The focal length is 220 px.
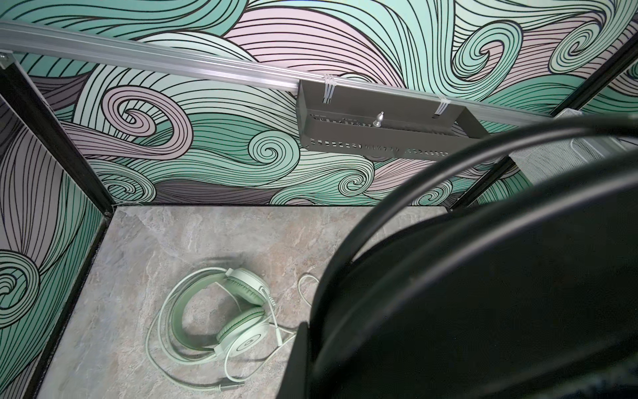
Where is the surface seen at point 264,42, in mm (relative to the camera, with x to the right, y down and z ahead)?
(-91, -279, 409)

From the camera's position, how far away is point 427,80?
51.0cm

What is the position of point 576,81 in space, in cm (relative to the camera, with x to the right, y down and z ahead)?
(65.5, -28.9, 55.9)

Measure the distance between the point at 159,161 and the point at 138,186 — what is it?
0.118m

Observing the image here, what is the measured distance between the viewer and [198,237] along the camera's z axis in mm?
620

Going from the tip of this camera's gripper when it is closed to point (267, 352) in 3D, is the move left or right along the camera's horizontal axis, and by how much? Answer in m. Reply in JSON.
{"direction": "left", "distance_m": 0.103}

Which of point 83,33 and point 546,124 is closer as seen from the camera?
point 546,124

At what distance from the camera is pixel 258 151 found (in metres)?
0.599

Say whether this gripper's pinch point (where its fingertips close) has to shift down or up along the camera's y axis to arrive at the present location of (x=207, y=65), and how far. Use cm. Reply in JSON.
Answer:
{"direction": "up", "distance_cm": 28.7}

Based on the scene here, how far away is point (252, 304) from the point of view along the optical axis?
51.7 cm

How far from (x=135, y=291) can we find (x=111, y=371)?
14.4 centimetres

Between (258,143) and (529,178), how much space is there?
74.7 cm

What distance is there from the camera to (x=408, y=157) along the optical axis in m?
0.462

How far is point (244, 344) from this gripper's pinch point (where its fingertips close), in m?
0.442

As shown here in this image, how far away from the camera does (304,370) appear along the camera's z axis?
69 millimetres

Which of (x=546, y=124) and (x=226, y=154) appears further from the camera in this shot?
(x=226, y=154)

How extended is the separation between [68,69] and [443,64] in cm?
72.5

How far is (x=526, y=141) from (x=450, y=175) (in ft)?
0.065

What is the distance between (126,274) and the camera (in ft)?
1.746

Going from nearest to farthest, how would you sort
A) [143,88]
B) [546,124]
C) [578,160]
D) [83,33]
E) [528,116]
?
[546,124]
[83,33]
[143,88]
[578,160]
[528,116]

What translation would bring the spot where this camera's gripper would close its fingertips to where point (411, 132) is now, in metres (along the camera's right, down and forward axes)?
(0.181, -0.176, 0.320)

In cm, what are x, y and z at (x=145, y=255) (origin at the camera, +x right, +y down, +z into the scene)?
(-42.8, 11.8, 56.6)

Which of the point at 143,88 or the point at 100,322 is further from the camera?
the point at 100,322

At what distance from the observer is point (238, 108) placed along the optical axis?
19.80 inches

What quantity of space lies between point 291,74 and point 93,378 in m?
0.661

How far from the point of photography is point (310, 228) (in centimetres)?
71.2

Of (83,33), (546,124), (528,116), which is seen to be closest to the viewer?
(546,124)
